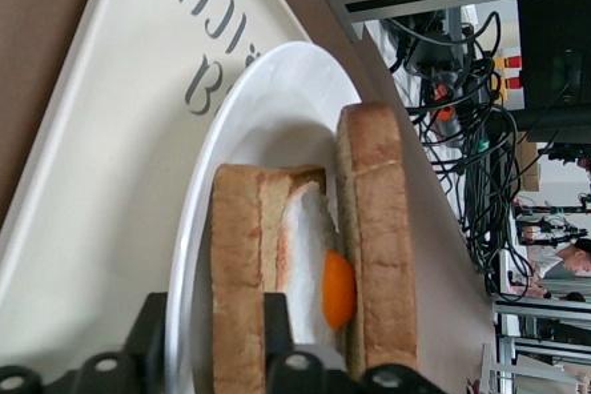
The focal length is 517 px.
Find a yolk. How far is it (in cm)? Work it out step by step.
Location: (338, 288)
Endpoints: (339, 252), (339, 331)
Span in pixels = 331 - 252 = 79 px
Real span ~ 3.2 cm
Depth = focal length * real span / span in pixels = 517 * 3.2 / 79 = 20.9 cm
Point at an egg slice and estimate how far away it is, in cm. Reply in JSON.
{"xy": [309, 248], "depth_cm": 20.7}
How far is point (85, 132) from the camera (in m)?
0.163
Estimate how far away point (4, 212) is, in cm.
13.9
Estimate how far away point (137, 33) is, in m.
0.187
